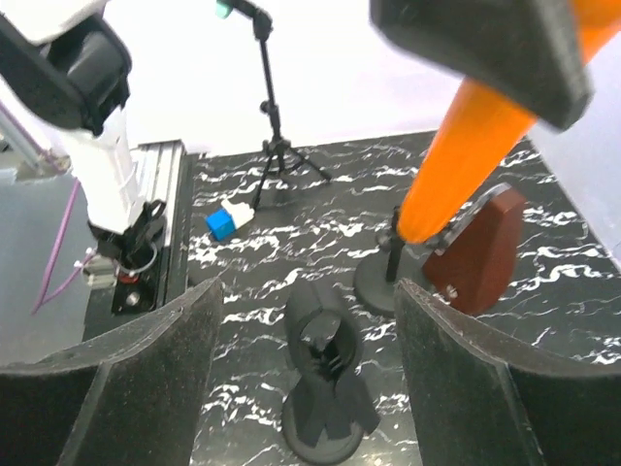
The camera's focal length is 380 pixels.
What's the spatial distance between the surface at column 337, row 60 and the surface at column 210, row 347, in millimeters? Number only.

713

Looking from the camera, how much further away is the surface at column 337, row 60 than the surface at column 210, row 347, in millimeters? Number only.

599

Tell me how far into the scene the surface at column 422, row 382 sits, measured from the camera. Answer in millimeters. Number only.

112

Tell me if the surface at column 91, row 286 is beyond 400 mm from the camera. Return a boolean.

true

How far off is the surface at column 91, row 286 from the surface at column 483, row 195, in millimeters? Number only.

623

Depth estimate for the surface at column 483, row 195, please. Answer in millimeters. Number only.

464

